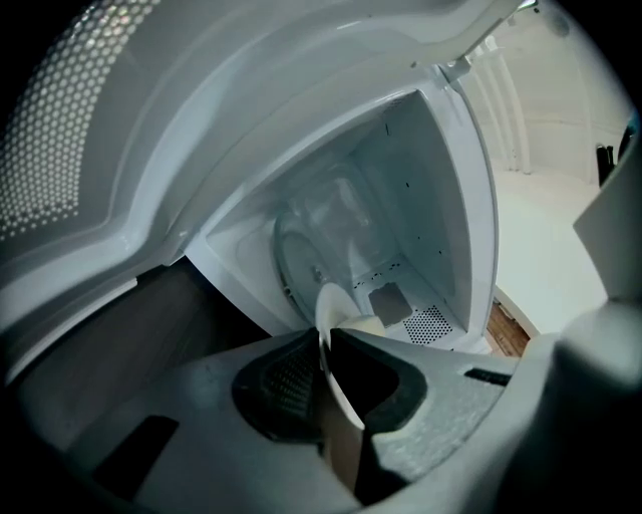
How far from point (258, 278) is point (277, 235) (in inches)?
3.37

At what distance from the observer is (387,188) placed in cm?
24.9

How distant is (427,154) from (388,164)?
4.10 inches

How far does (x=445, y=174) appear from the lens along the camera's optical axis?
85 millimetres

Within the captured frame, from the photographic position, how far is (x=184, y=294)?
3.91 inches

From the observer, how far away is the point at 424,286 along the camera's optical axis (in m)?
0.270

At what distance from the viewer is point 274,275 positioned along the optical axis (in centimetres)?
16.4

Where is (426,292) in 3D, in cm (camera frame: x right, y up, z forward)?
(20.3, -7.4, 25.6)

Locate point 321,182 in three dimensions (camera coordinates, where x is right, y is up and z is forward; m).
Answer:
(-0.001, 0.160, 0.317)

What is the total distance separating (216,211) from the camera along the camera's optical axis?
0.084 meters

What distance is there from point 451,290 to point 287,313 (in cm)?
23.1

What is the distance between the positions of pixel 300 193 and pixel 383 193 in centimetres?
17.9

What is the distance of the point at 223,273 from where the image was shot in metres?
0.114

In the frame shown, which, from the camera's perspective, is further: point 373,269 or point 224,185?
point 373,269

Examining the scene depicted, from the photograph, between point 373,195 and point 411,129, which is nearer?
point 411,129

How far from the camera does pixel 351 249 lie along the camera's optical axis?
0.397 m

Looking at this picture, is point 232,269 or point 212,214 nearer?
point 212,214

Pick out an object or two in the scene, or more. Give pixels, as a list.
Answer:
- clear round turntable (310,242)
